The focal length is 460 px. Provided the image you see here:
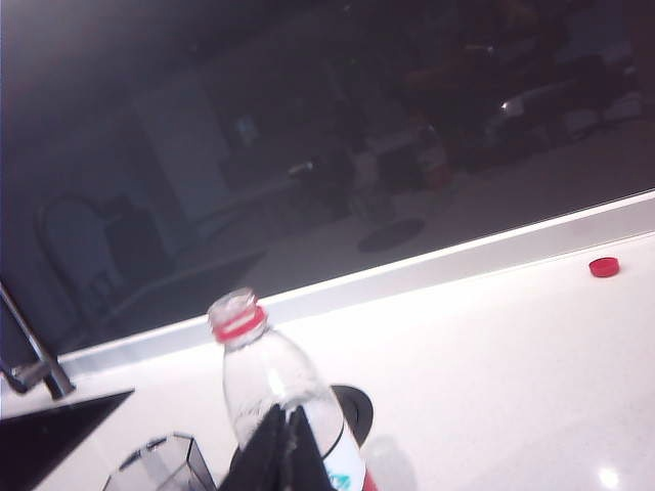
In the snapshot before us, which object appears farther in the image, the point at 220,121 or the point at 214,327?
the point at 220,121

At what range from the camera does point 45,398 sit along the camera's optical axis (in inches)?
39.63

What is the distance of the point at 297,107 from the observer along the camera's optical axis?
730 millimetres

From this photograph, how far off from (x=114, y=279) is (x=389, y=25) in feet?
2.31

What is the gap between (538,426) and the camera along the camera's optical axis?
405 millimetres

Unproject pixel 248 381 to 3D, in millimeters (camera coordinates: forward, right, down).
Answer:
(267, -49, 79)

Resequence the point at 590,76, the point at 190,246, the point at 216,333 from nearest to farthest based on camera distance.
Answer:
1. the point at 216,333
2. the point at 590,76
3. the point at 190,246

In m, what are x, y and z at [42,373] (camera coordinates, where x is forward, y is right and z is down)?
(0.980, -0.610, 0.273)

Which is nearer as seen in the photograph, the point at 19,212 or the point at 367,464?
the point at 367,464

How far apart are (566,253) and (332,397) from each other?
536 mm

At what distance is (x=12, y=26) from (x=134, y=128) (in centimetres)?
26.8

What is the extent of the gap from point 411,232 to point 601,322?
0.32 metres

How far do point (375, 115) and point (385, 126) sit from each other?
0.075 ft

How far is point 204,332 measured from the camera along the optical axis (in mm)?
904

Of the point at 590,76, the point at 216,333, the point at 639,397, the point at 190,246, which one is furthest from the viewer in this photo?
the point at 190,246

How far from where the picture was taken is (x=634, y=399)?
392 millimetres

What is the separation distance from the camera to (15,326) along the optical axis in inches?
38.88

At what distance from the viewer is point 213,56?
0.73m

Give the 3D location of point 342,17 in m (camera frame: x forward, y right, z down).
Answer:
(0.670, 0.013, -0.324)

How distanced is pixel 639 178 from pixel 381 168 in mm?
364

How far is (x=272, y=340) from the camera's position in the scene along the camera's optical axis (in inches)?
10.80

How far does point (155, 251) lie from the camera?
0.89 metres
